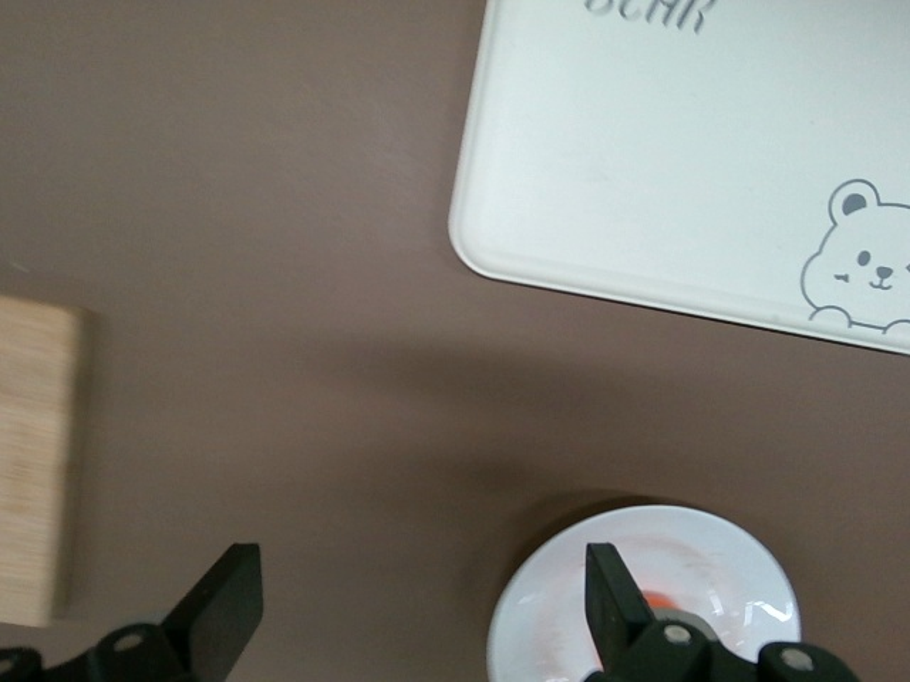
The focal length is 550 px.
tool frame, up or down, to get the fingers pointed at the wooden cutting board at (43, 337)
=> up
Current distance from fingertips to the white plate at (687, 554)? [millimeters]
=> 313 millimeters
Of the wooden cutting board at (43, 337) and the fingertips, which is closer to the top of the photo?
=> the wooden cutting board at (43, 337)
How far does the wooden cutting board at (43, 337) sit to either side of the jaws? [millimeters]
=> 270 millimeters left
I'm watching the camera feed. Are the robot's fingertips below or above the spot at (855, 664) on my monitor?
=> above
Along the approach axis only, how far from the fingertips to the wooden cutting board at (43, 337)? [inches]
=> 8.2 inches
